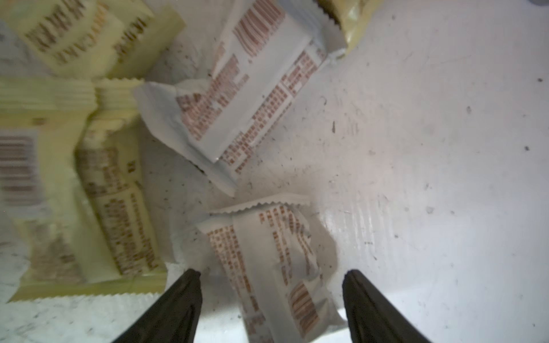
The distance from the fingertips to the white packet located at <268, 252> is 22 mm.
